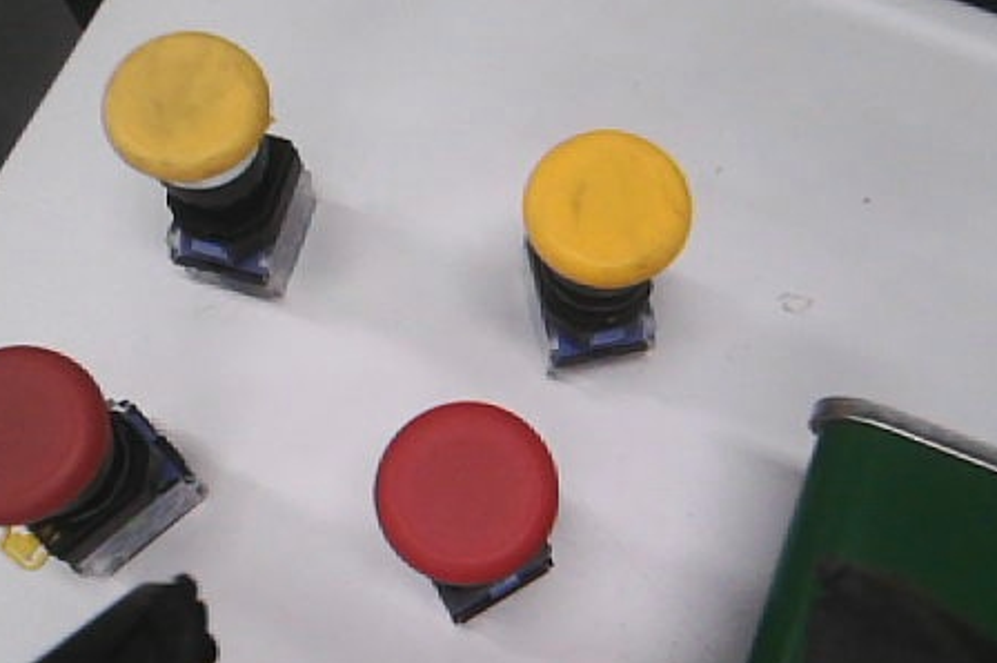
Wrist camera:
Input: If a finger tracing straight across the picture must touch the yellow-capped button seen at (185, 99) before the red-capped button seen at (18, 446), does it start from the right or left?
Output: Right
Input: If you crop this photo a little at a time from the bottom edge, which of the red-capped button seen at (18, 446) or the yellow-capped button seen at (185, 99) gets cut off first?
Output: The red-capped button
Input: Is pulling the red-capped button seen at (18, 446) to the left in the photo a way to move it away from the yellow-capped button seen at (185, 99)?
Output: Yes
